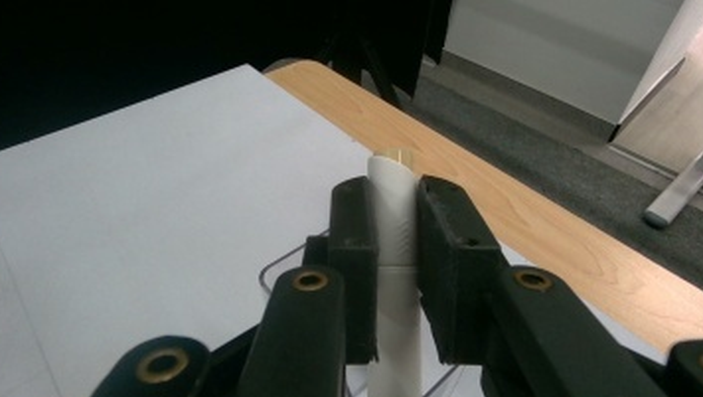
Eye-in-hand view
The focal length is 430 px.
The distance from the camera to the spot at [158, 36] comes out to 871 mm.
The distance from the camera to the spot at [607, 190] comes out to 1324 mm.
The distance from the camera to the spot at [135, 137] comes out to 423 mm.
